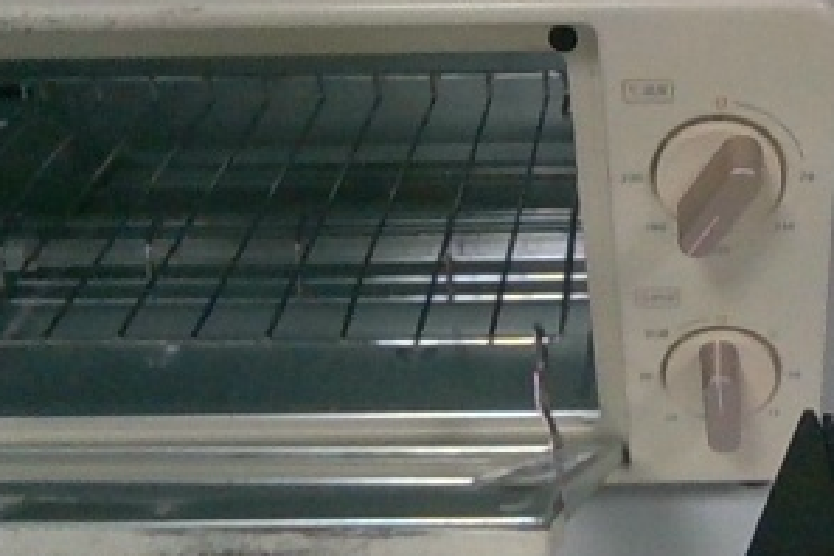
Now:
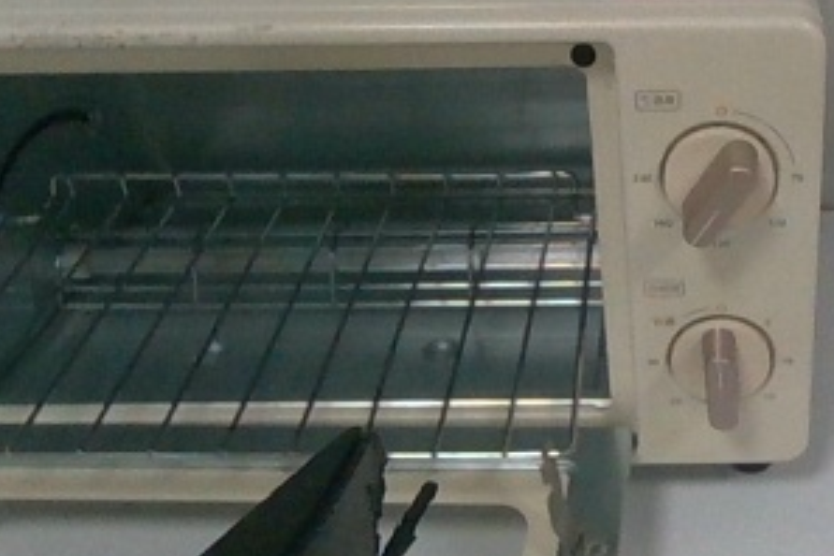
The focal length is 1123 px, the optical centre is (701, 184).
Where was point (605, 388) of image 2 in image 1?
[593, 399]
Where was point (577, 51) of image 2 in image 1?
[555, 34]
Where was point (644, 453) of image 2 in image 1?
[636, 470]
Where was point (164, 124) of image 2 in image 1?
[117, 101]
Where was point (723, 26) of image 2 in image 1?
[722, 7]
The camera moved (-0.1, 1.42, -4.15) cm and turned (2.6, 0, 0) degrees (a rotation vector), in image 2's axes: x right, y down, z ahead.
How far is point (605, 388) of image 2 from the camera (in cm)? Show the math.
Same point in image 1: (593, 399)
Lens distortion: small
With the camera's turn undone = (593, 399) rotated by (-2.6, 0, 0) degrees = (592, 452)
Parallax in y = 452 - 388 = 64 px
Pixels from centre = 452 - 184 = 268 px
Depth = (focal length * move down - pixels from centre * move ahead) / parallax = (1123 * 1.42 - 268 * (-4.15)) / 64 = (1594.66 - (-1112.2)) / 64 = 2706.86 / 64 = 42.3 cm
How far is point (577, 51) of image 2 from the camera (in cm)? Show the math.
Same point in image 1: (555, 34)
Lens distortion: small
With the camera's turn undone = (555, 34) rotated by (-2.6, 0, 0) degrees = (556, 86)
Parallax in y = 86 - 51 = 35 px
Pixels from centre = 86 - 184 = -98 px
Depth = (focal length * move down - pixels from centre * move ahead) / parallax = (1123 * 1.42 - (-98) * (-4.15)) / 35 = (1594.66 - 406.7) / 35 = 1187.96 / 35 = 33.9 cm
